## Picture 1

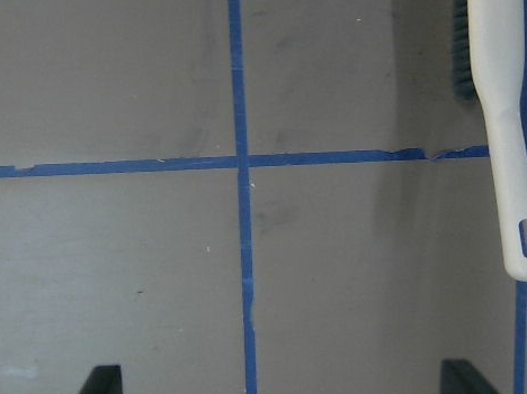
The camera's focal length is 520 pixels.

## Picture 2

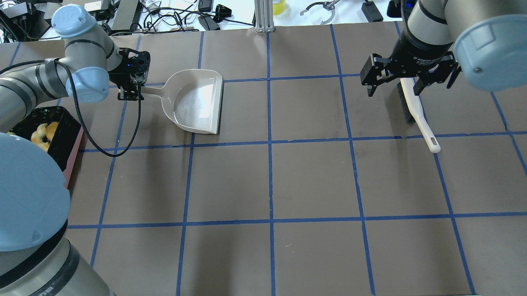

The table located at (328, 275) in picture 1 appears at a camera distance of 45.4 centimetres.
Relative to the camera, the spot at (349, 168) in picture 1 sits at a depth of 44.2 centimetres.
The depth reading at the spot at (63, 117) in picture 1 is 42.1 centimetres.
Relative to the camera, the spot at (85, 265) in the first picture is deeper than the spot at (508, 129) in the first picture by 5.8 centimetres.
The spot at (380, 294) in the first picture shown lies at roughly 45.9 centimetres from the camera.
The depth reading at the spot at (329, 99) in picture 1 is 43.3 centimetres.
